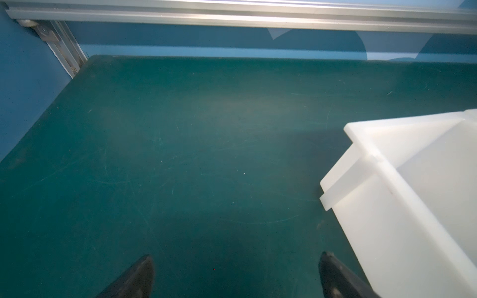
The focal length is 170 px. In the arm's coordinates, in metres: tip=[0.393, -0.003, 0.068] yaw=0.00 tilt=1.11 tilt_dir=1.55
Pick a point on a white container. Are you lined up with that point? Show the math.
White container: pixel (400, 185)
Going straight down, the gripper lands at: (231, 270)
Gap right in the image ≈ 0.103 m
Gap up in the image ≈ 0.034 m
Image right, in the arm's axes = (cos(yaw), sin(yaw)) = (cos(0.00), sin(0.00)) = (1.000, 0.000)
Image up, in the arm's axes = (-sin(yaw), cos(yaw)) = (0.000, 1.000)
Move = gap right × image right + gap up × image up = 0.103 × (1.000, 0.000) + 0.034 × (0.000, 1.000) = (0.103, 0.034) m
New position = tip + move = (0.393, -0.003) + (0.103, 0.034) = (0.496, 0.031) m
Length of the move = √(0.103² + 0.034²) = 0.108 m
Lined up (within 0.02 m)? 0.108 ≥ 0.02, so no
